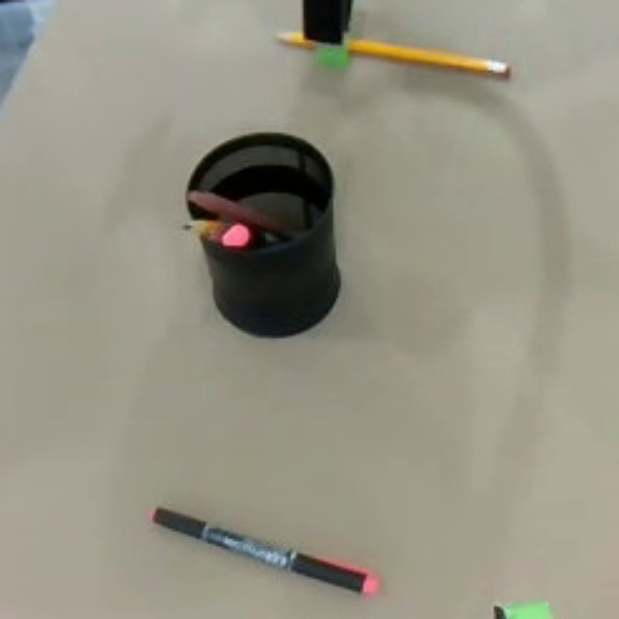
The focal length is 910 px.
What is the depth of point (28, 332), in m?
0.596
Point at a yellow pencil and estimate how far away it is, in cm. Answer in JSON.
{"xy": [409, 53], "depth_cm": 64.7}
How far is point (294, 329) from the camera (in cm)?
56.5
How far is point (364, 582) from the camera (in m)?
0.491
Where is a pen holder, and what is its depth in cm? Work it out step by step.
Pixel: (274, 284)
Edge pixels: (250, 137), (295, 333)
Span in the image = sqrt((295 - 250)^2 + (333 - 137)^2) = 201 px
Physical span: about 12.3 cm
Depth = focal length * physical span / span in the image = 910 * 12.3 / 201 = 55.7 cm
